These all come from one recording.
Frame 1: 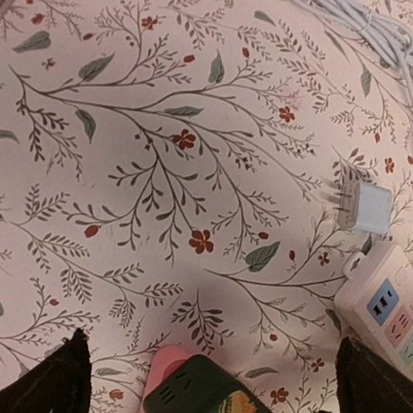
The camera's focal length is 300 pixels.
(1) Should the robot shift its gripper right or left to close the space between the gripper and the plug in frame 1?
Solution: right
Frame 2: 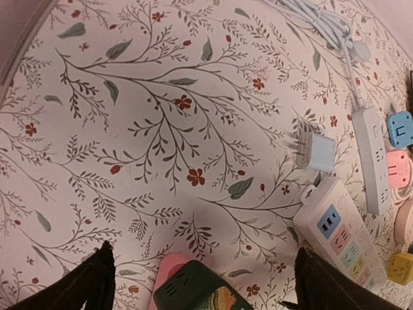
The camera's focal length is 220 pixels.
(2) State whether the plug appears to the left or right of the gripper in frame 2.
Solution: right
